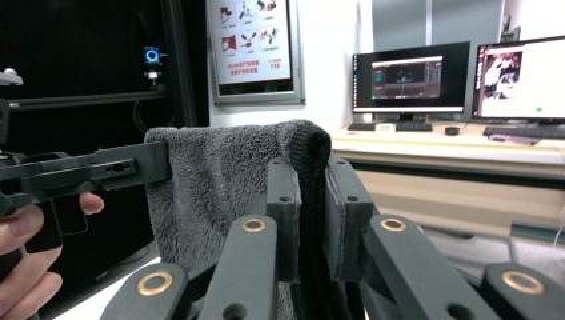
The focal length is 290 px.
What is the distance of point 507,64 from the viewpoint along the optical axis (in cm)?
134.5

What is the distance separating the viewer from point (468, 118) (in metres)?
1.51

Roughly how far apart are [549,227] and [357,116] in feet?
3.54

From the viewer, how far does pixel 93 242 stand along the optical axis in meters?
1.49

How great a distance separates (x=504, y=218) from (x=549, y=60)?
71.2cm

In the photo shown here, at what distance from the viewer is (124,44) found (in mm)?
1410

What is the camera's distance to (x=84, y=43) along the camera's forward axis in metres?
1.26

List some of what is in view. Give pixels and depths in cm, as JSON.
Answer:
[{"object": "towel", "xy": [219, 174], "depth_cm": 15.0}]

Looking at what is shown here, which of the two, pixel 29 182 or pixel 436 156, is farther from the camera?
pixel 436 156

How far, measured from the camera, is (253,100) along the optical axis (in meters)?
1.68

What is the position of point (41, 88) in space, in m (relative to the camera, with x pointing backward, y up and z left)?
(-1.145, 0.283, 0.957)

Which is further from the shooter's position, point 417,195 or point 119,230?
point 119,230

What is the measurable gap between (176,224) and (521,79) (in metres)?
1.69

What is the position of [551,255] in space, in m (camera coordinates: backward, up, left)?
(-1.601, -0.531, -1.494)

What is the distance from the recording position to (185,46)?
60.53 inches

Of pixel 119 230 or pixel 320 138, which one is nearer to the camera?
pixel 320 138

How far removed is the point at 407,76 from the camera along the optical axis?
1.63 m

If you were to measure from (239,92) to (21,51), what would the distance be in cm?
96.2
